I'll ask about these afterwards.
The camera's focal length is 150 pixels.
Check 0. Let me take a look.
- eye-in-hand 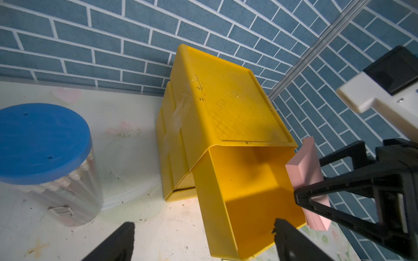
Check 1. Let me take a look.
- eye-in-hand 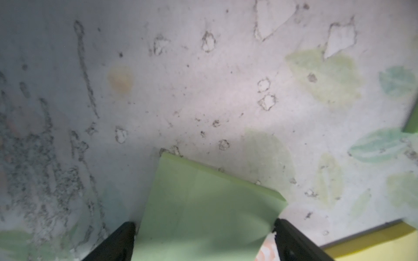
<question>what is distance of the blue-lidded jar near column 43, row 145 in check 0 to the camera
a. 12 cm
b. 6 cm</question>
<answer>a. 12 cm</answer>
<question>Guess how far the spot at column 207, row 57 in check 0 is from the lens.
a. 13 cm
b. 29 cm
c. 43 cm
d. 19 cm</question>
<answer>b. 29 cm</answer>
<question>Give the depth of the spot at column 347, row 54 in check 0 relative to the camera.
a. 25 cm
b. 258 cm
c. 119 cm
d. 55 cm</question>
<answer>d. 55 cm</answer>
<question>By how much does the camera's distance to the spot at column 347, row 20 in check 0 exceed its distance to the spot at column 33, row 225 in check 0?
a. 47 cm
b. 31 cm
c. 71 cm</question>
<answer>b. 31 cm</answer>
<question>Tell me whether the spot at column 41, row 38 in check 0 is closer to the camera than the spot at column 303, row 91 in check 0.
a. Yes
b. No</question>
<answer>a. Yes</answer>
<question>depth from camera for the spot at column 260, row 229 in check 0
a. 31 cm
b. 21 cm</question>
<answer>b. 21 cm</answer>
